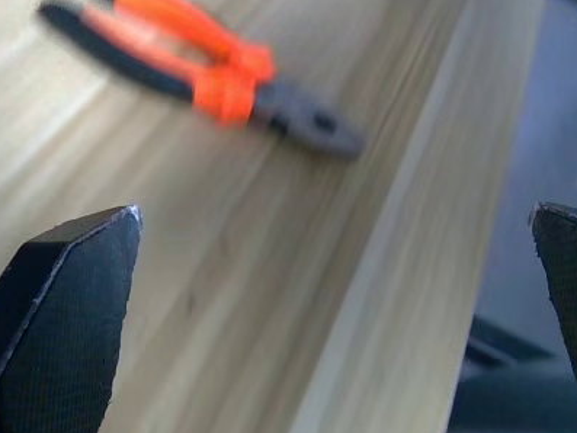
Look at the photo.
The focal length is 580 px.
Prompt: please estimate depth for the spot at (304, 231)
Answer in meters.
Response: 0.248

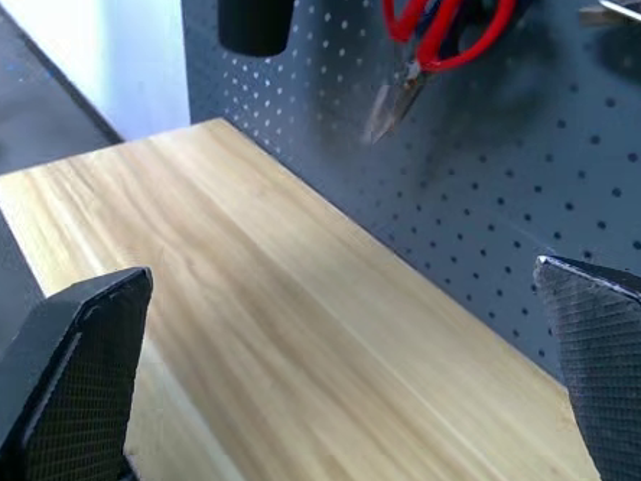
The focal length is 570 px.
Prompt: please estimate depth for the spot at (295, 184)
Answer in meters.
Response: 0.613

